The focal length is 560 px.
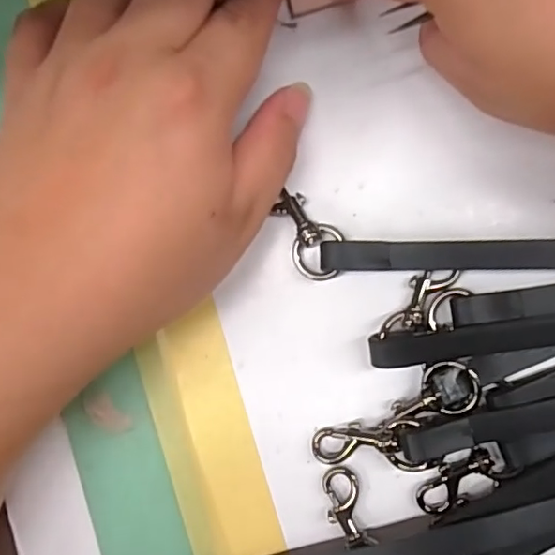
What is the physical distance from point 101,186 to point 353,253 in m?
0.101

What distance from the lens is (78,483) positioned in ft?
0.841

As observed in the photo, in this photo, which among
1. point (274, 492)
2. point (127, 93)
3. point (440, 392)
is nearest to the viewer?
point (127, 93)

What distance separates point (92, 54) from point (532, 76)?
134mm

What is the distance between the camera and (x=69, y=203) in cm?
18.2

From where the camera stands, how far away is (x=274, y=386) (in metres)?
0.242

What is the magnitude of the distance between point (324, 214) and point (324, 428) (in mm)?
91

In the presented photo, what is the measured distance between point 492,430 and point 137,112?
0.178m

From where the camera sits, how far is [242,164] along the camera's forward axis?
0.205m

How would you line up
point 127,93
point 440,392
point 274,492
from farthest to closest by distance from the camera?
point 274,492
point 440,392
point 127,93

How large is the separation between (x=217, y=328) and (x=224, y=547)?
0.096 m

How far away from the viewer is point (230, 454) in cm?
24.6

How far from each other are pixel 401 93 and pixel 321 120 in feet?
0.117

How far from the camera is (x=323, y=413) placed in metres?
0.238

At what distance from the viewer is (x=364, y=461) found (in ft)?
0.773

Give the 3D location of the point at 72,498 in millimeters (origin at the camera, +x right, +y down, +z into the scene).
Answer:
(-91, 98, 257)

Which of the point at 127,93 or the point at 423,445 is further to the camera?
the point at 423,445

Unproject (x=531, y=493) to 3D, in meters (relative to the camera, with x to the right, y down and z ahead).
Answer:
(0.100, 0.085, 0.211)

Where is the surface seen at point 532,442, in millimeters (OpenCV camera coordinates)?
(104, 67, 218)

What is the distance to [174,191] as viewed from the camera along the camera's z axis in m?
0.181

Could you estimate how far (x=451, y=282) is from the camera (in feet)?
0.739

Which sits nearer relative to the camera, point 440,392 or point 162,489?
point 440,392

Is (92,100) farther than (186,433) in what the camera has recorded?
No
